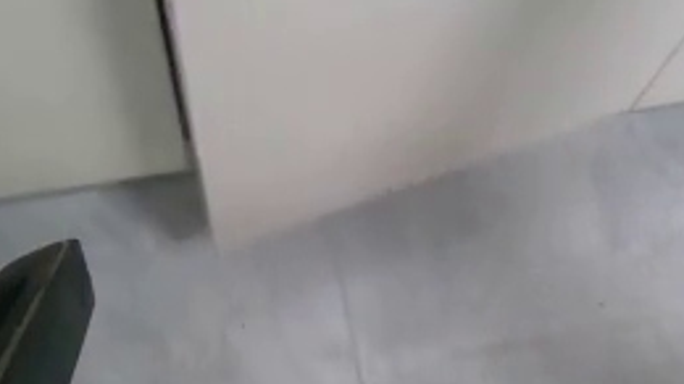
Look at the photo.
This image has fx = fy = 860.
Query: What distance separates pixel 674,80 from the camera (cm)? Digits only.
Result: 73
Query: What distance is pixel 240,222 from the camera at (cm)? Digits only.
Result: 74
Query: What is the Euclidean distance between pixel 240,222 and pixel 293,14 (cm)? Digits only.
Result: 27
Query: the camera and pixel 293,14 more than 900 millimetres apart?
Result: no
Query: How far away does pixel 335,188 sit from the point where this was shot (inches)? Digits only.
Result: 29
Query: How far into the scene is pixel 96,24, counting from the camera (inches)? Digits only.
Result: 19
